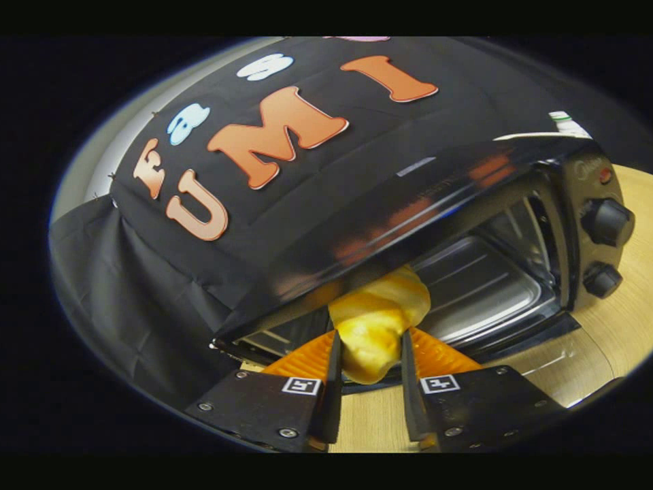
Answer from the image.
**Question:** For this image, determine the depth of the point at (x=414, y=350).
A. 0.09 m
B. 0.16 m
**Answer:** A

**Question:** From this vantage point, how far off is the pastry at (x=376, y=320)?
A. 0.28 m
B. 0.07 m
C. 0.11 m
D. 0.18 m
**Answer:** C

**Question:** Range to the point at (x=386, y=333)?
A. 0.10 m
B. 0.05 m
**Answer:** A

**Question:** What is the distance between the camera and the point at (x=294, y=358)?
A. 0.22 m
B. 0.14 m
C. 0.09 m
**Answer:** C

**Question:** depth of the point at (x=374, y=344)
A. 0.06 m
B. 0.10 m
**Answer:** B

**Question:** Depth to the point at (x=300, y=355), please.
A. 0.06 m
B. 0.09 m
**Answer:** B

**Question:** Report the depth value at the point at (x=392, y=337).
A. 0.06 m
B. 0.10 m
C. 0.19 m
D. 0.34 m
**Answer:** B

